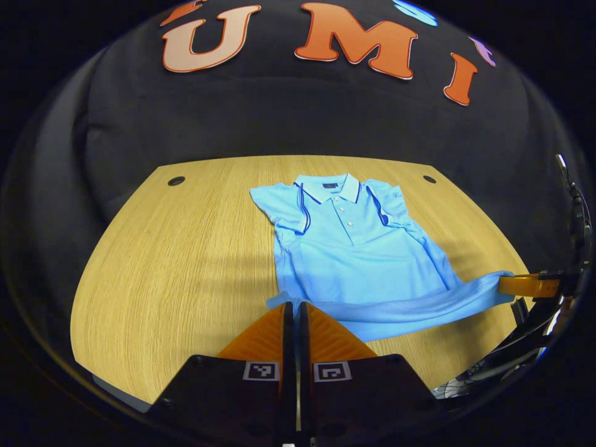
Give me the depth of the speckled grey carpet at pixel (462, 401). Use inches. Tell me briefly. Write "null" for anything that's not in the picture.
null

Point to the collar, then give the depth in inches. Write "null" for anything that's not in the picture.
(331, 186), 19.7 inches

Find the pale wood-grain table. Give the pixel, then the depth in inches. Write "null" for anything that's not in the picture.
(172, 261), 11.7 inches

Roughly how far is pixel (447, 200) from the light blue polo shirt at pixel (356, 249) in the actual scene, in inches? Tell me briefly. Write "null" for anything that's not in the picture.
It's about 17.6 inches.

